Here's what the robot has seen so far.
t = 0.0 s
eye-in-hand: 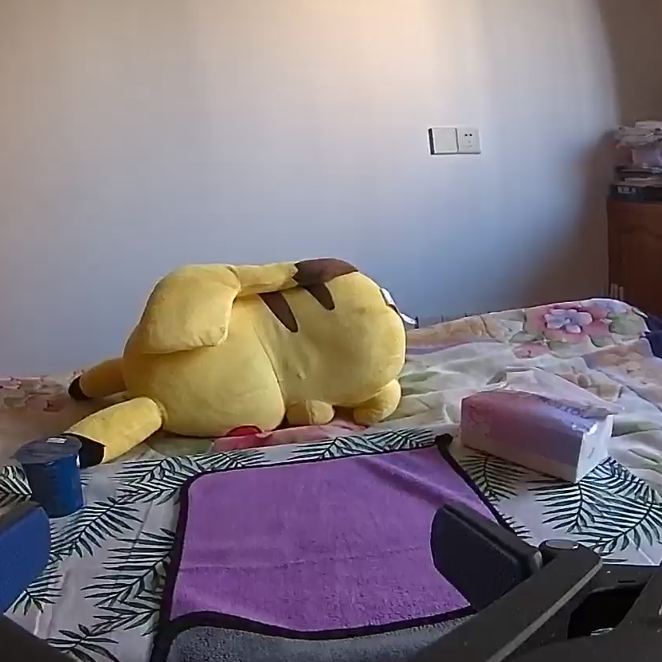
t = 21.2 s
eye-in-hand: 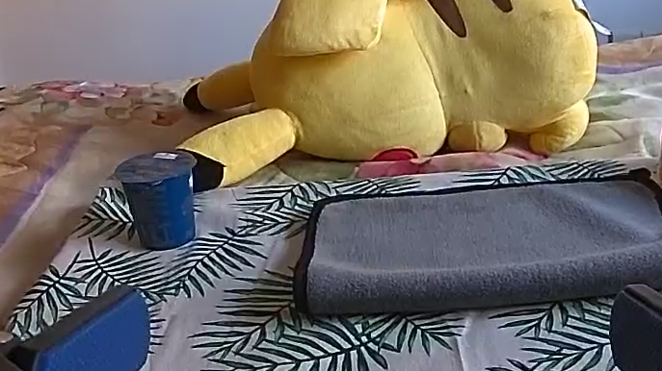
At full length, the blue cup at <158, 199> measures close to 8cm.
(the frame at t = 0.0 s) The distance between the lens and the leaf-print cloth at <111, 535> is 53cm.
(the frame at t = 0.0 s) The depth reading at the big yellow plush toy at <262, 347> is 78cm.
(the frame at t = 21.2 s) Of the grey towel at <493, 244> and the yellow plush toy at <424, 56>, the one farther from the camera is the yellow plush toy.
